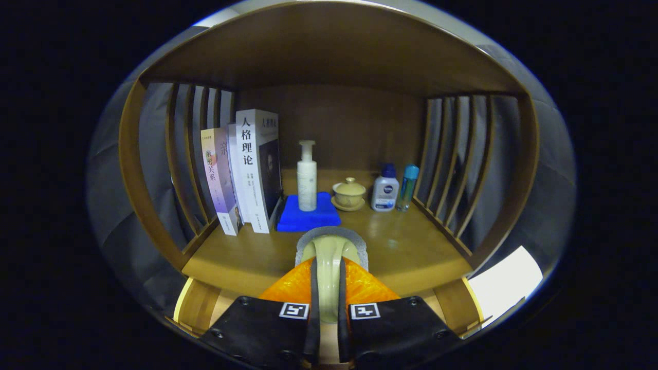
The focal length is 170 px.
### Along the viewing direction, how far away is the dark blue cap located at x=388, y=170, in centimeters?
around 37.6 centimeters

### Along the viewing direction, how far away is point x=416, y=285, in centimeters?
around 19.8 centimeters

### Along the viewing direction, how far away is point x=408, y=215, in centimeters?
around 40.5 centimeters

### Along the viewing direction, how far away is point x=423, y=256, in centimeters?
around 25.9 centimeters

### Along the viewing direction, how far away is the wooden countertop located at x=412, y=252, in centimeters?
around 27.6 centimeters

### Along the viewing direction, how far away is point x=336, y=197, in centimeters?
around 40.9 centimeters

